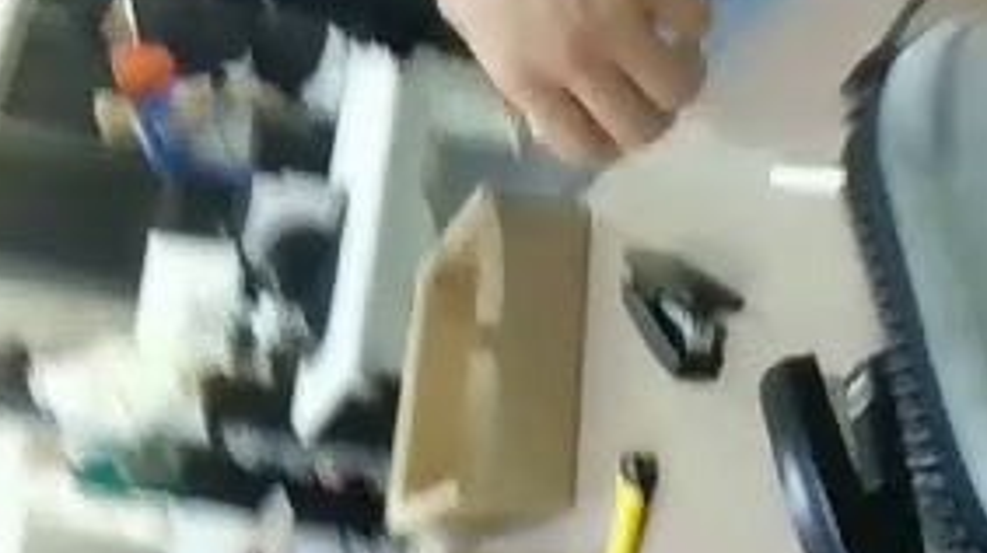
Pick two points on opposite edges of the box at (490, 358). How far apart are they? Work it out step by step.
Actual span ~ 24.4 cm
Edge pixels: (480, 525), (500, 193)
Span in pixels = sqrt((500 - 480)**2 + (525 - 193)**2) = 333 px
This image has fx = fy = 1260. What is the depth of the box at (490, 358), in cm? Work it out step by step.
Distance from the camera = focal length * actual span / span in pixels = 1260 * 24.4 / 333 = 92.3 cm
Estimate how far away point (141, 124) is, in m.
5.164
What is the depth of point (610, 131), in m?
0.460
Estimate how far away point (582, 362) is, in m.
0.910
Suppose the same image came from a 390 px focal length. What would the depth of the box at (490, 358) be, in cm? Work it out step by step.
Distance from the camera = focal length * actual span / span in pixels = 390 * 24.4 / 333 = 28.6 cm
